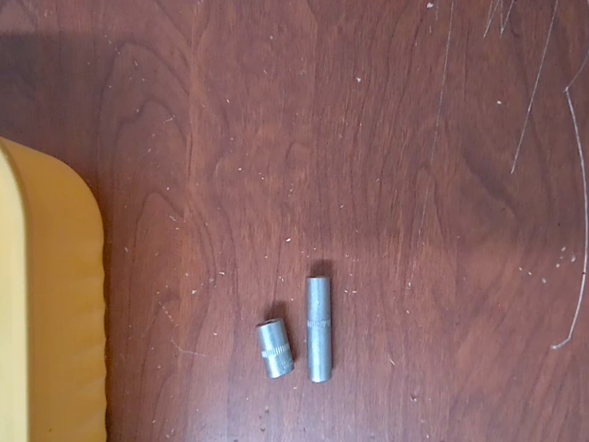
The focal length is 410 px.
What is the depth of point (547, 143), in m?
0.190
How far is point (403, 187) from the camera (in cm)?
19.7
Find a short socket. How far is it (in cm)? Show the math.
Position in the image: (274, 337)
Endpoints: (268, 321), (282, 375)
Apparent size = sqrt((282 - 268)^2 + (375 - 321)^2) = 56 px
Actual size ≈ 2.5 cm
Depth = focal length * actual size / apparent size = 410 * 2.5 / 56 = 18.3 cm
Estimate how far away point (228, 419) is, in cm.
20.6
